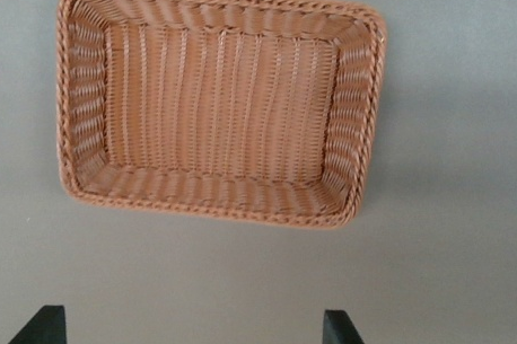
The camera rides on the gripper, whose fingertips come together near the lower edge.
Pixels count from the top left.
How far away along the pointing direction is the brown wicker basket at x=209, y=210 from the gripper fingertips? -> I'd say 33.8cm.
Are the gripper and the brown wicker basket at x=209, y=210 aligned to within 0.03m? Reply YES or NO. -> YES
